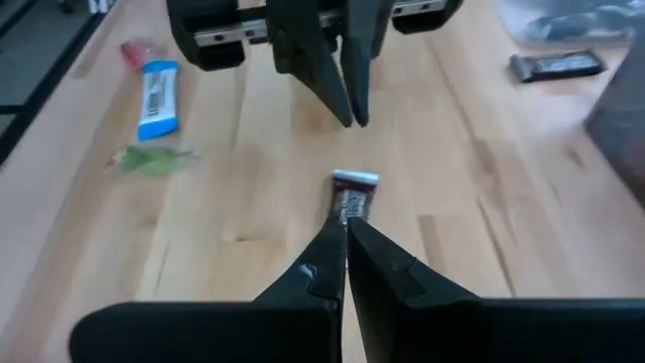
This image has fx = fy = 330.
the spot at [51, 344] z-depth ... 0.182 m
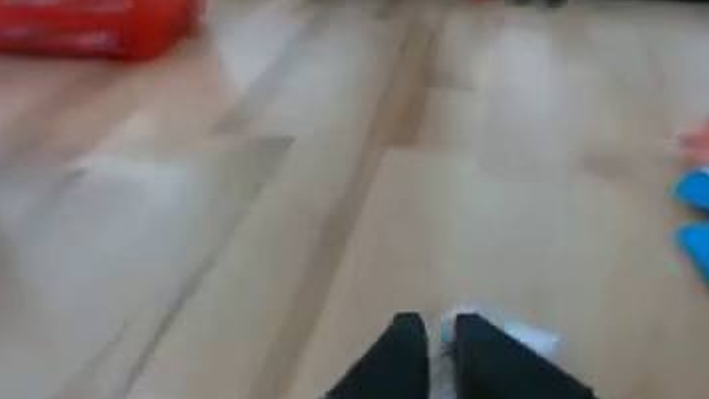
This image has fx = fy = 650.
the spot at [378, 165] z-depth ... 0.284 m
